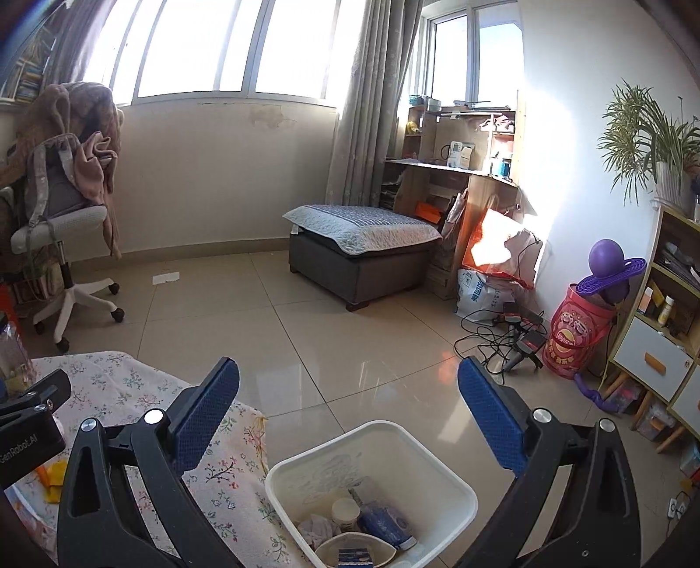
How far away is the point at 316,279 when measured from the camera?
4.370ft

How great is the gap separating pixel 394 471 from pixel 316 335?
2.205 ft

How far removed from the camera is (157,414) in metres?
0.061

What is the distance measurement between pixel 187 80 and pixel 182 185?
714 millimetres

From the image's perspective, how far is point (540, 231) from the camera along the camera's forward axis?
1.099 metres

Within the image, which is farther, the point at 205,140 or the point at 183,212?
the point at 183,212

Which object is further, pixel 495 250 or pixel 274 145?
pixel 274 145

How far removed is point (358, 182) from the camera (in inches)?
64.34

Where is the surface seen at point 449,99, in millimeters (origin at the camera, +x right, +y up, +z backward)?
(763, 1439, -1616)

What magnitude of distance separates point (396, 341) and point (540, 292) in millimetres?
822

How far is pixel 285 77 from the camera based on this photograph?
135.5cm

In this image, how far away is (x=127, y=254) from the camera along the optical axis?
1308 millimetres

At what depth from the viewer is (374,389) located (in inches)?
30.69

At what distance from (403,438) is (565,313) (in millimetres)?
948

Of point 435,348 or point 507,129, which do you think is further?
point 507,129

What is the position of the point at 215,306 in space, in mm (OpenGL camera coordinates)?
(-596, -94, -1085)

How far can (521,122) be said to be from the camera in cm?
103.6

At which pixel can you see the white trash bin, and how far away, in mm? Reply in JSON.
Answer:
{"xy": [442, 476], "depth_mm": 293}
